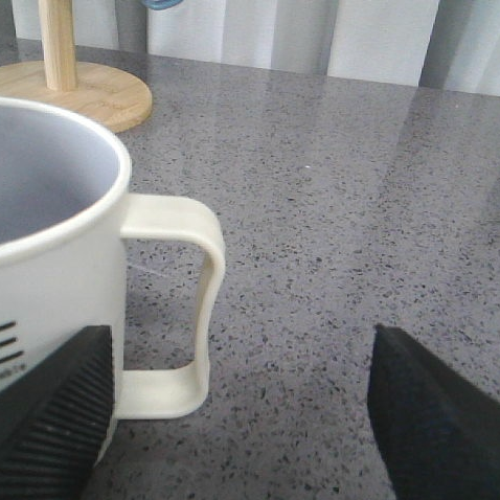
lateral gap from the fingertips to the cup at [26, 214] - 0.073 meters left.
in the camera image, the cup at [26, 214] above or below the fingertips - Above.
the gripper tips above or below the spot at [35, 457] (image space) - Above.
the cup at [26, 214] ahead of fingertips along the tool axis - 0.064 meters.
